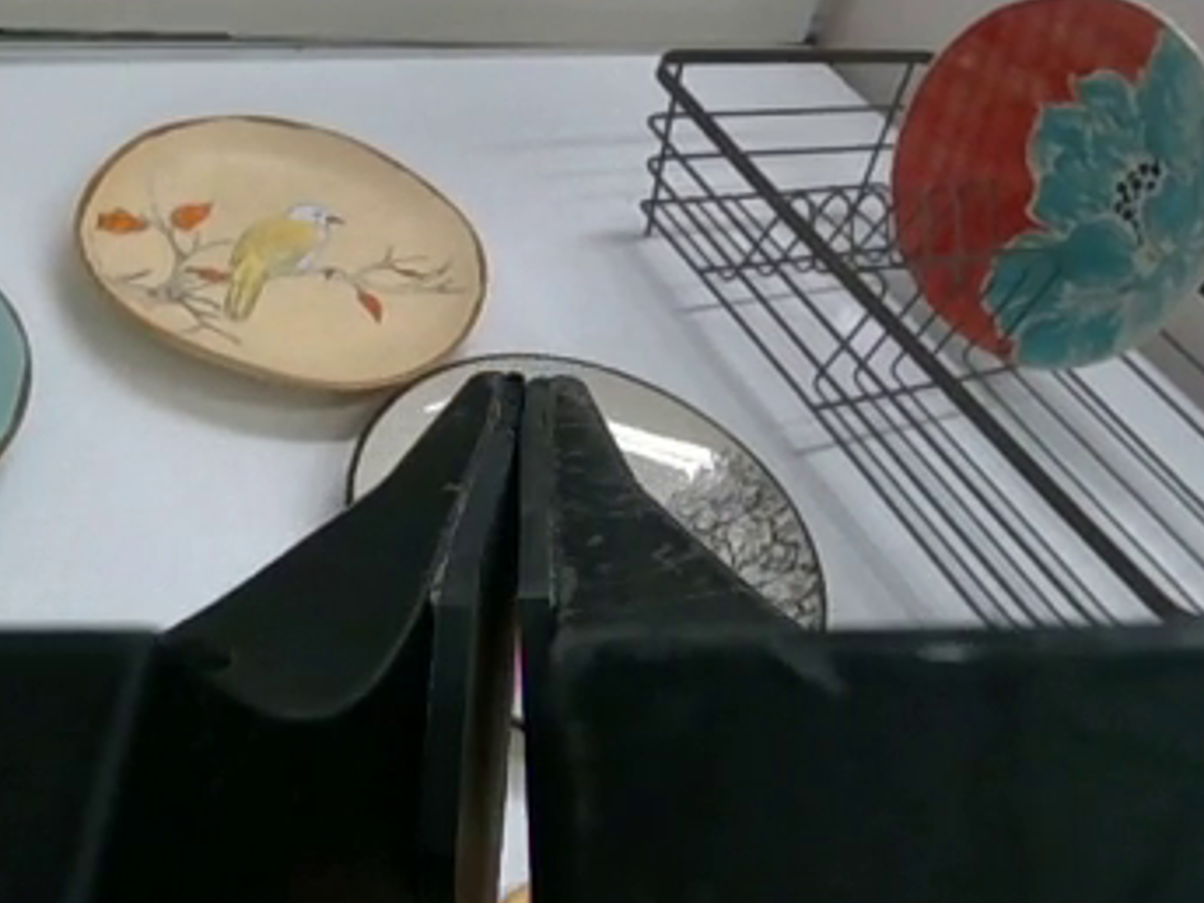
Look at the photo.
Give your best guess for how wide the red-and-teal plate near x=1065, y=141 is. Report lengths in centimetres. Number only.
20.7

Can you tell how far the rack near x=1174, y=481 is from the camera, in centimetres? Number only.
80.1

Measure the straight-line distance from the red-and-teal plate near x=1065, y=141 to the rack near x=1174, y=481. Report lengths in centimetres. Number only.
21.3

